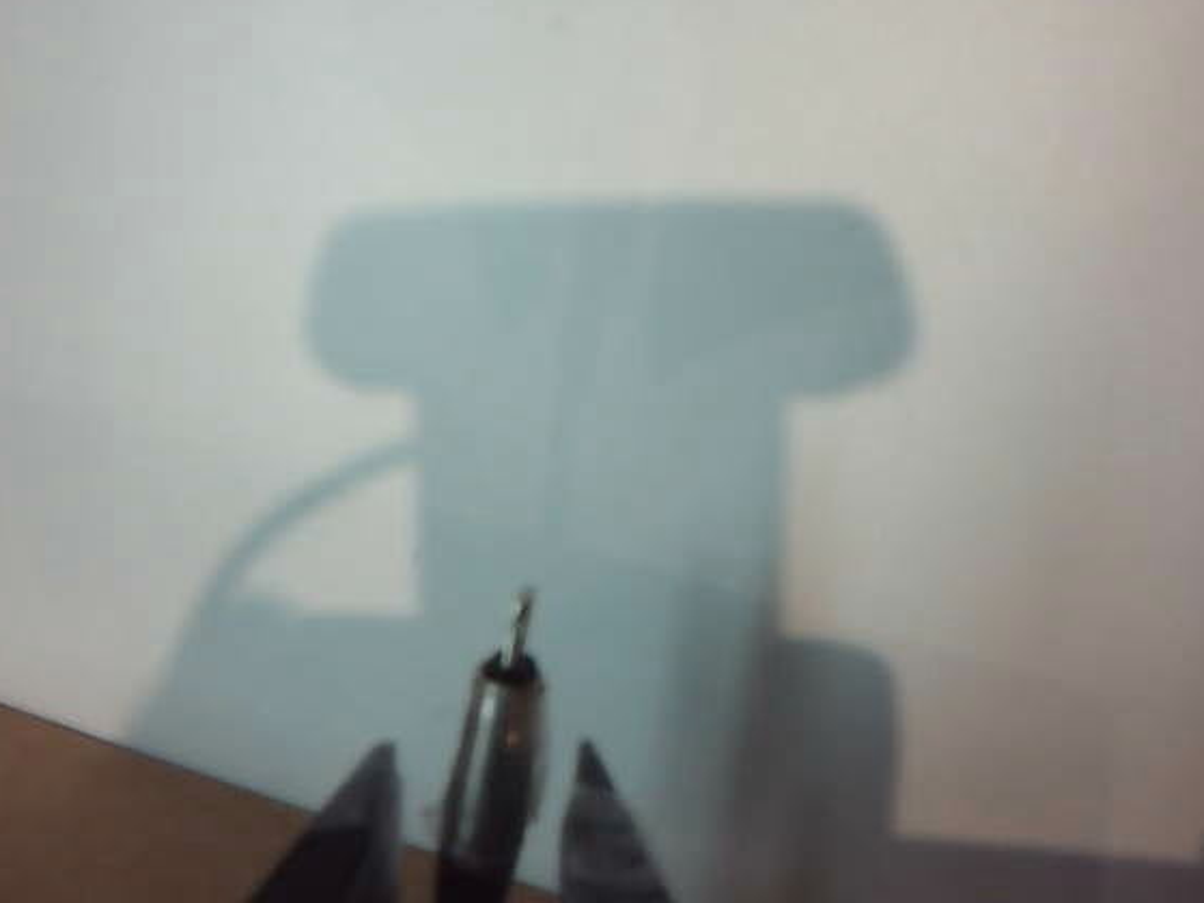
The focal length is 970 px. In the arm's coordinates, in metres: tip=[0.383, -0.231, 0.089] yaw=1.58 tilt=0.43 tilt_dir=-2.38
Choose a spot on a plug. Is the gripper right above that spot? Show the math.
Plug: pixel (496, 729)
Where the gripper would land: (485, 780)
Error right in the image ≈ 0.001 m
Error up in the image ≈ 0.007 m
Image right, in the arm's axes = (cos(yaw), sin(yaw)) = (cos(1.58), sin(1.58)) = (-0.009, 1.000)
Image up, in the arm's axes = (-sin(yaw), cos(yaw)) = (-1.000, -0.009)
Move = error right * image right + error up * image up = 0.001 * (-0.009, 1.000) + 0.007 * (-1.000, -0.009) = (-0.007, 0.001) m
Goal = tip + move = (0.383, -0.231) + (-0.007, 0.001) = (0.376, -0.230) m
Length of the move = sqrt((-0.007)^2 + 0.001^2) = 0.007 m
Lined up (within 0.02 m)? 0.007 < 0.02, so yes
